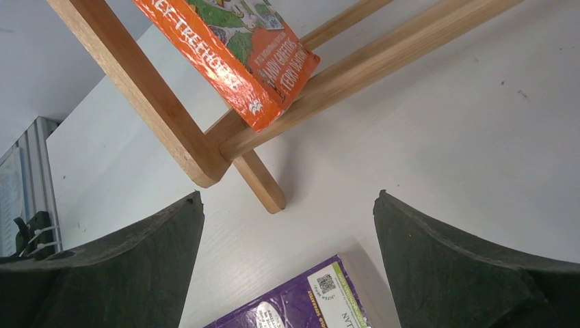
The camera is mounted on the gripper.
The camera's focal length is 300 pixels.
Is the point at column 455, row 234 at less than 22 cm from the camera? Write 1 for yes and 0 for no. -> 1
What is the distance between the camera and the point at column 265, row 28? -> 22.4 cm
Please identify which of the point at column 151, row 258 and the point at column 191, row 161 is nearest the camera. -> The point at column 151, row 258
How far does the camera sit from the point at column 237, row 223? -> 30.3 cm
